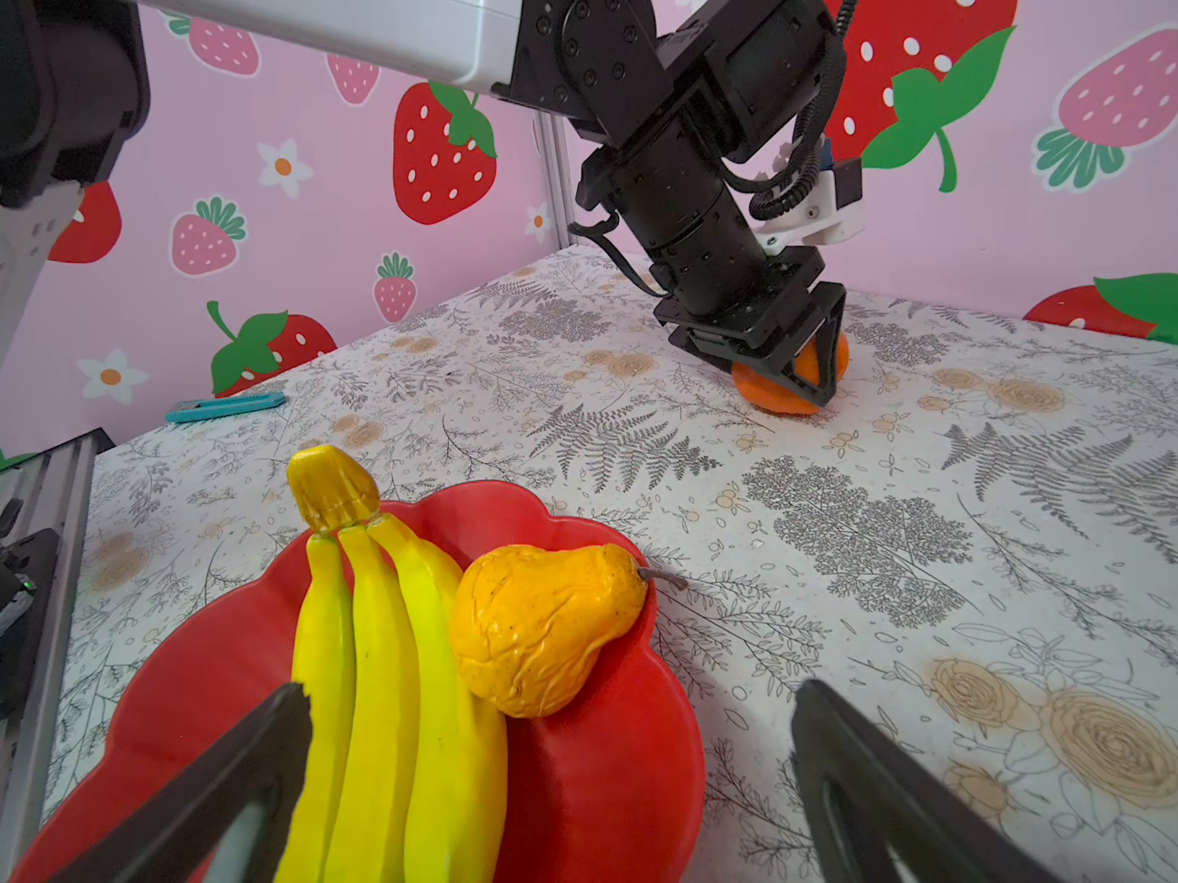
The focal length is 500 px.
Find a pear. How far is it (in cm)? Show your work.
Pixel: (542, 626)
Opposite edges: (474, 560), (595, 661)
Size in pixels = √((595 - 474)² + (661 - 560)²) = 158 px
Real size ≈ 6.5 cm
Depth = focal length · real size / size in pixels = 500 · 6.5 / 158 = 20.6 cm
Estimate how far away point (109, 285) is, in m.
0.57
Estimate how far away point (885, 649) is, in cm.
23.1
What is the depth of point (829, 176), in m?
0.27
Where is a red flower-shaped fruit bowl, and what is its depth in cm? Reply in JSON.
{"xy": [618, 764], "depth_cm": 18.9}
